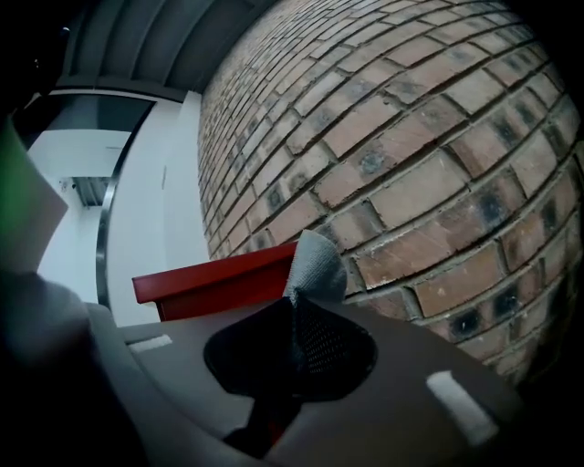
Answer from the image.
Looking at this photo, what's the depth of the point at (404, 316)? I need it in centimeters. 13 centimeters
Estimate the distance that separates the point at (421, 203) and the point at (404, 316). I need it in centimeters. 14 centimeters
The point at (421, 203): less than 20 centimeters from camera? yep
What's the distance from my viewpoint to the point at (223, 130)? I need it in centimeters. 45 centimeters
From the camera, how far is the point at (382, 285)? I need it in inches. 6 inches
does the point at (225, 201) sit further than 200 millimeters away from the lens yep
